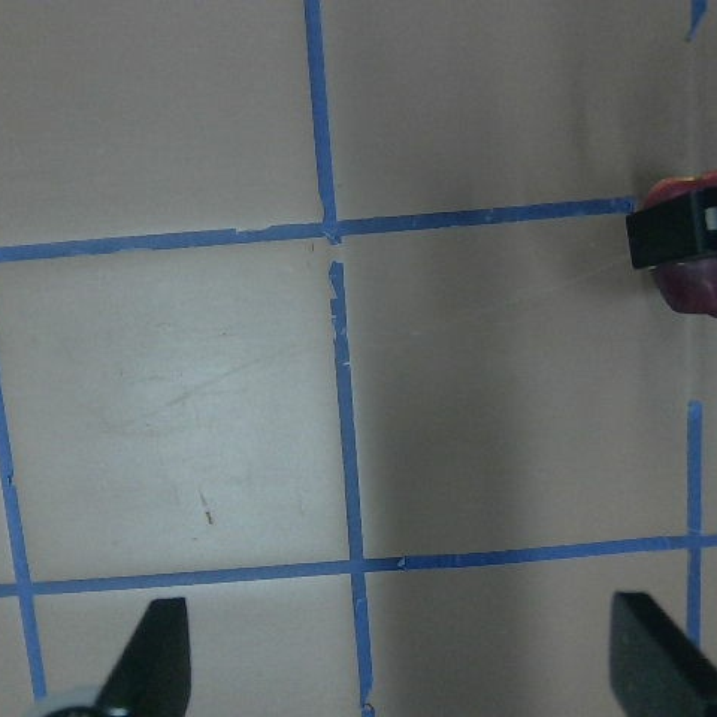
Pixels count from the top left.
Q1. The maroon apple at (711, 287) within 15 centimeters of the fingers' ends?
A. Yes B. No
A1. B.

